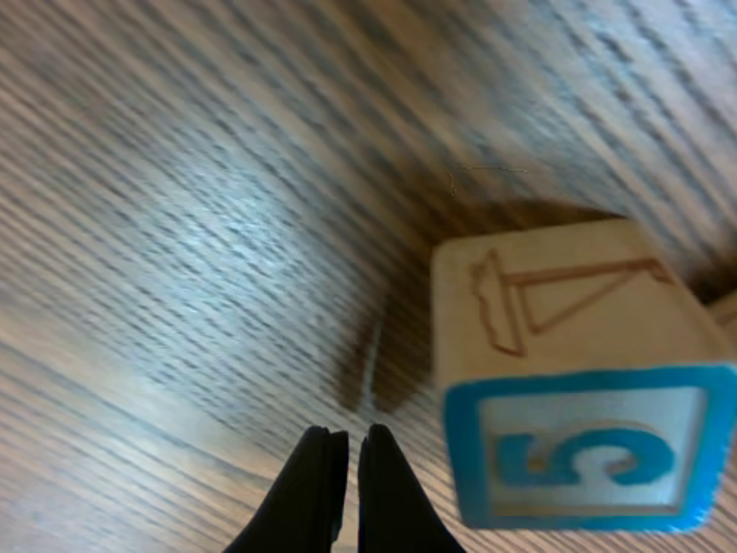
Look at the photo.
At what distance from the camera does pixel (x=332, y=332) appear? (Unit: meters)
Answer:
approx. 0.092 meters
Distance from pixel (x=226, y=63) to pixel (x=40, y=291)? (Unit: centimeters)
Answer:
approx. 6.1 centimeters
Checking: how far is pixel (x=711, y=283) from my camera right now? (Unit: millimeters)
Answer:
approx. 79 millimeters
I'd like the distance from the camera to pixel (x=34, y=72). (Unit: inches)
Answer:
approx. 2.7 inches
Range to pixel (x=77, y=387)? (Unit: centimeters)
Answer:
approx. 10.8 centimeters
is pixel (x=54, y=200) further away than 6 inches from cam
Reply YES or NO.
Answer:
NO
